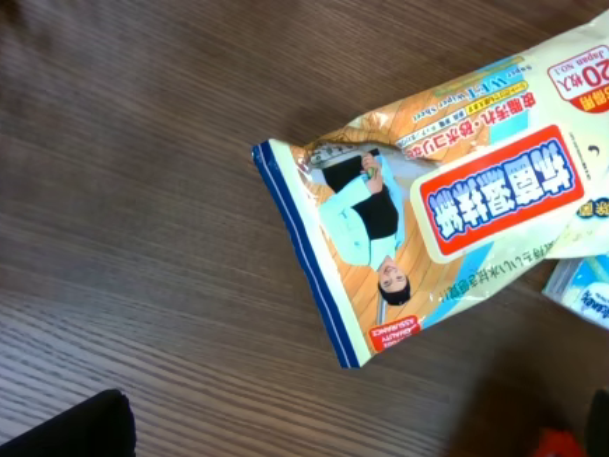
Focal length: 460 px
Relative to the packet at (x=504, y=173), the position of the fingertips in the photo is lower.
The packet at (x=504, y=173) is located 18.4 cm from the end effector's fingertips.
